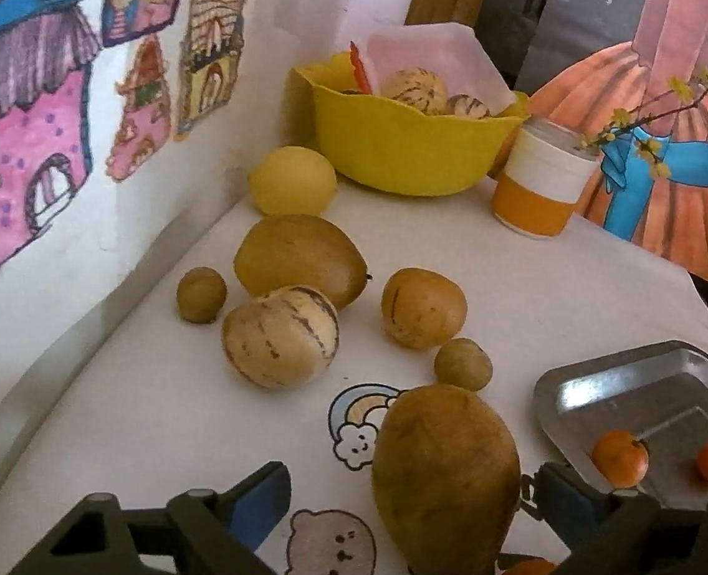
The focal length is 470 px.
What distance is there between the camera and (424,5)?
17.53 inches

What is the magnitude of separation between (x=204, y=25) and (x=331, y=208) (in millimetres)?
193

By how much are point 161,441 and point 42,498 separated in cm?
5.6

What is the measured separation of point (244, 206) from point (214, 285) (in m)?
0.13

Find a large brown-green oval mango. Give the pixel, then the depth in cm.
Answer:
(446, 488), 12.4 cm

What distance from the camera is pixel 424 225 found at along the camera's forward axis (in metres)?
0.38

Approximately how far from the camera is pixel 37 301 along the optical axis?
5.32 inches

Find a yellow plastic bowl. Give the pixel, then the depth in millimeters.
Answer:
[409,142], 347 millimeters

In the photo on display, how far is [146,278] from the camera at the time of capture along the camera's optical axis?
234 millimetres

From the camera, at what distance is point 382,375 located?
0.733 feet

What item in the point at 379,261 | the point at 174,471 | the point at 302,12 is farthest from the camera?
the point at 302,12

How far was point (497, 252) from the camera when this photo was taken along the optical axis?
1.211 ft

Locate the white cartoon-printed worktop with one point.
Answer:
[159,423]

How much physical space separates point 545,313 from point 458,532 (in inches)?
8.76

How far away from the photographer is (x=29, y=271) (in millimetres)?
129

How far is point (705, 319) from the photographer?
1.255ft

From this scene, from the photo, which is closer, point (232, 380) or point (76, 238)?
point (76, 238)

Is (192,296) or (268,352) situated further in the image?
(192,296)

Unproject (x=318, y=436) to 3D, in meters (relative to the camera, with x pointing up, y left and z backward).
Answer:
(-0.062, 0.016, -0.186)

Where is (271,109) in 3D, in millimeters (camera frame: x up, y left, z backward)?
(148, 70, -359)
